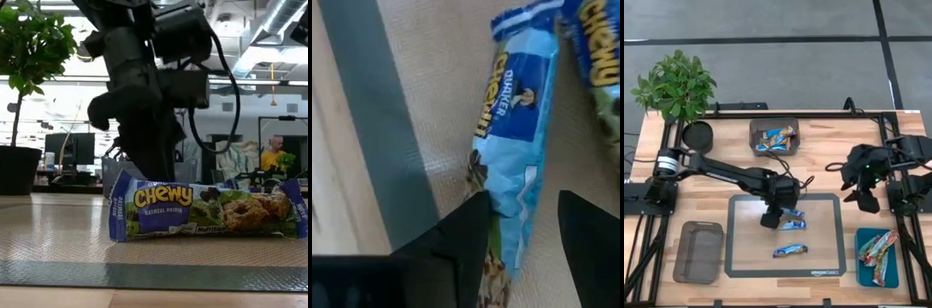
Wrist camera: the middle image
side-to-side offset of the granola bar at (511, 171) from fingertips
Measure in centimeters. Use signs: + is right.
-0.6
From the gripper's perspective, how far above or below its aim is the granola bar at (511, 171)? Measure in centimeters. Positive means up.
1.6
